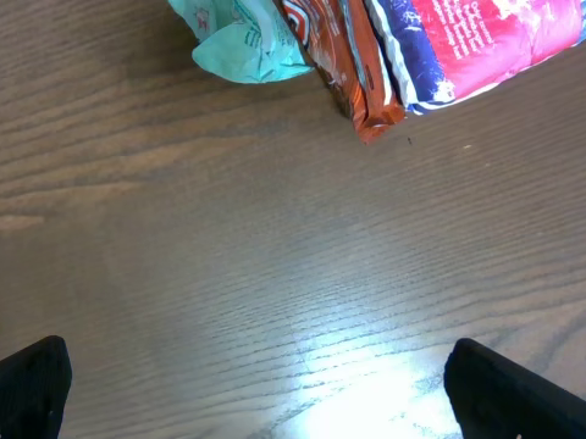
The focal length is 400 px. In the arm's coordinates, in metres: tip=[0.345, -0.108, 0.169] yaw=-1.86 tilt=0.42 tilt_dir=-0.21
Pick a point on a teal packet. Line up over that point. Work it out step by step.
Teal packet: pixel (247, 50)
Spot straight below the gripper: (261, 260)
Error right in the picture ≈ -0.010 m
Error up in the picture ≈ 0.123 m
Picture right, in the arm's axes = (cos(yaw), sin(yaw)) = (cos(-1.86), sin(-1.86)) = (-0.285, -0.958)
Picture up, in the arm's axes = (-sin(yaw), cos(yaw)) = (0.958, -0.285)
Move = error right · picture right + error up · picture up = -0.010 · (-0.285, -0.958) + 0.123 · (0.958, -0.285) = (0.121, -0.025) m
Goal = tip + move = (0.345, -0.108) + (0.121, -0.025) = (0.466, -0.133) m
Distance to move = √(0.121² + (-0.025)²) = 0.124 m
Lined up already (within 0.02 m)? 0.124 ≥ 0.02, so no
